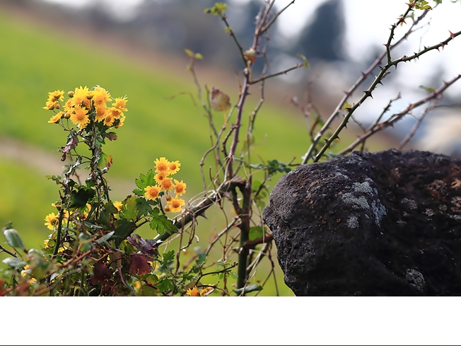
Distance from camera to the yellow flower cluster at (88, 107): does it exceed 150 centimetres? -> No.
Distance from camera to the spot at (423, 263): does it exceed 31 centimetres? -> Yes.
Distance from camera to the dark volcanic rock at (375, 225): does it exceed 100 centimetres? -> No.
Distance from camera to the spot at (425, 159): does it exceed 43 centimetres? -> Yes.
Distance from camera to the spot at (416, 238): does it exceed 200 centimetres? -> No.
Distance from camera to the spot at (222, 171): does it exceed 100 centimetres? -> No.
